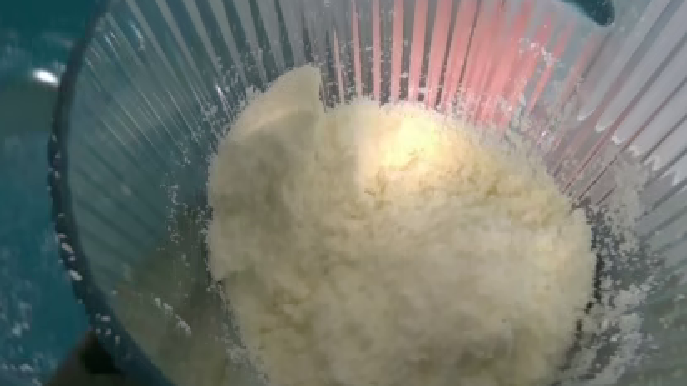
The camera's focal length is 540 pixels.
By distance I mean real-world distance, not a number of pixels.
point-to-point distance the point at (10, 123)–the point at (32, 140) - 1.1 centimetres.
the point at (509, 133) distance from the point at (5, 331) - 23.0 centimetres.
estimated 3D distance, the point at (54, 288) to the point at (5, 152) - 6.8 centimetres.
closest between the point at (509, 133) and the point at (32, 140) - The point at (509, 133).
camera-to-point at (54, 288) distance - 25.0 centimetres.
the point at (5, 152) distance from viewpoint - 25.5 centimetres.
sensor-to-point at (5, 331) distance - 23.5 centimetres.
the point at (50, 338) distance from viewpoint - 24.3 centimetres.
